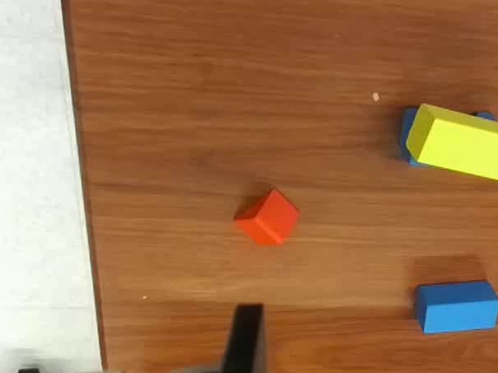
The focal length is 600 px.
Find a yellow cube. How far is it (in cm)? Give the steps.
Position in the image: (466, 143)
Opposite edges: (457, 170), (471, 114)
Span in pixels = √((471 - 457)² + (170 - 114)²) = 58 px
Actual span ≈ 3.5 cm
Distance = focal length · actual span / span in pixels = 600 · 3.5 / 58 = 36.2 cm
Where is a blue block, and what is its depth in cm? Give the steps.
Position in the image: (455, 306)
Opposite edges: (455, 283), (458, 330)
Span in pixels = √((458 - 455)² + (330 - 283)²) = 47 px
Actual span ≈ 3.9 cm
Distance = focal length · actual span / span in pixels = 600 · 3.9 / 47 = 49.8 cm
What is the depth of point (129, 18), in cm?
36.0
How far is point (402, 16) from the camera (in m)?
0.378
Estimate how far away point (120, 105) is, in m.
0.389
